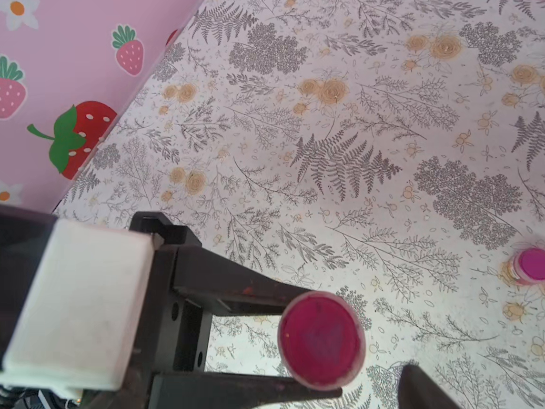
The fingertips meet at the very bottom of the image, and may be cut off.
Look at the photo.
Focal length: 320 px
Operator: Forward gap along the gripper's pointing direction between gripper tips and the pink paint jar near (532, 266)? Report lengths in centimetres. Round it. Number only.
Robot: 21
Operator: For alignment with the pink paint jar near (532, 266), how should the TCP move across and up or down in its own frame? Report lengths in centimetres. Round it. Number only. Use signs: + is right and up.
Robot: (+27, -11)
